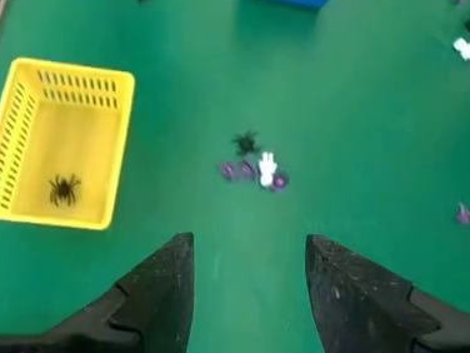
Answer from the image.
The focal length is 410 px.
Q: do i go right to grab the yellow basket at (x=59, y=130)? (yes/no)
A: No
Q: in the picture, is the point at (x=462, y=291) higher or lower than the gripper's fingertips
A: Lower
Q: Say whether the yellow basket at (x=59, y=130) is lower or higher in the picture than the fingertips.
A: Higher
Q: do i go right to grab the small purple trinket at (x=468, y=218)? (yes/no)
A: Yes
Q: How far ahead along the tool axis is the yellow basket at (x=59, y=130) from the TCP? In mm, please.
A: 308 millimetres
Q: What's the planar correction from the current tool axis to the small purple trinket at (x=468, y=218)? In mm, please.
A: 272 millimetres right / 137 millimetres down
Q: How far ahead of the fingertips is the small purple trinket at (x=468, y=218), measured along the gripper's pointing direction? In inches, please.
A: 12.3 inches
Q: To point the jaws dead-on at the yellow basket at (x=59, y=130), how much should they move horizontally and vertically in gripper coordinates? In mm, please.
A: 170 millimetres left / 38 millimetres down
